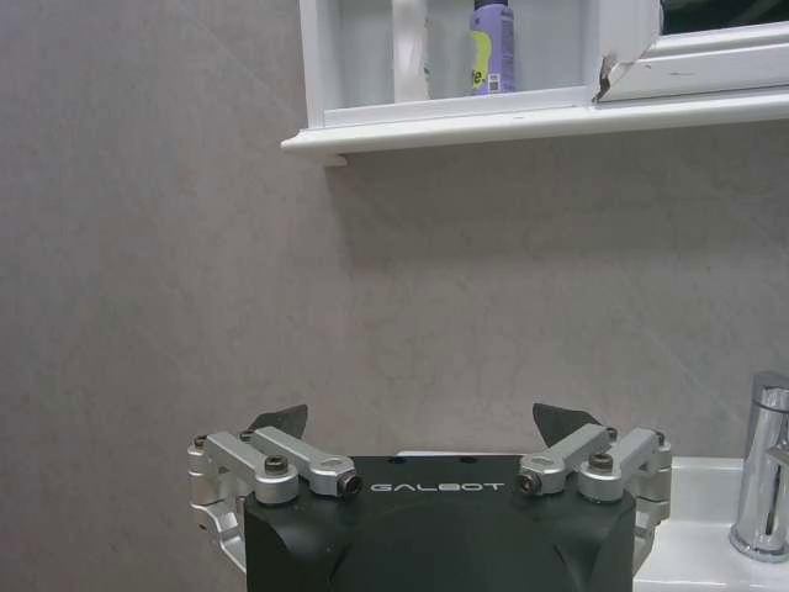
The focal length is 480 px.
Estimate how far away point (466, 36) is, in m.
0.530
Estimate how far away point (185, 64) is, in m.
0.590
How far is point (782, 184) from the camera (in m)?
0.498
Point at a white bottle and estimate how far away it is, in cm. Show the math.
Position in the image: (414, 64)
Edges: (394, 51), (427, 50)
Apparent span = √((427 − 394)² + (51 − 50)²) = 33 px
Real span ≈ 3.3 cm
Distance = focal length × real span / apparent span = 480 × 3.3 / 33 = 48.0 cm
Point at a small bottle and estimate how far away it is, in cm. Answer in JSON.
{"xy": [488, 80], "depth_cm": 47.5}
